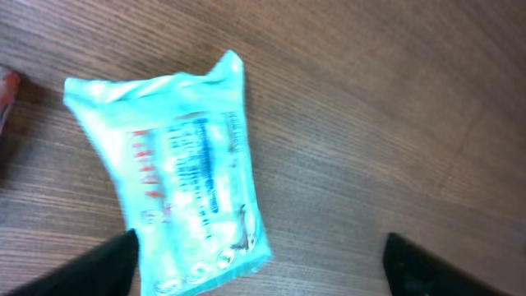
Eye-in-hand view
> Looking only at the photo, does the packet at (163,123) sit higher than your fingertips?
Yes
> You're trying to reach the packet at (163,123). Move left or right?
Left
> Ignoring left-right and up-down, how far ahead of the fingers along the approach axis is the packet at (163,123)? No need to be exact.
Approx. 4 cm
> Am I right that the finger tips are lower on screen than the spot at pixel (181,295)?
No
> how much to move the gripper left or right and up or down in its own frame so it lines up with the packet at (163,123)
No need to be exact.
4 cm to the left, 3 cm up
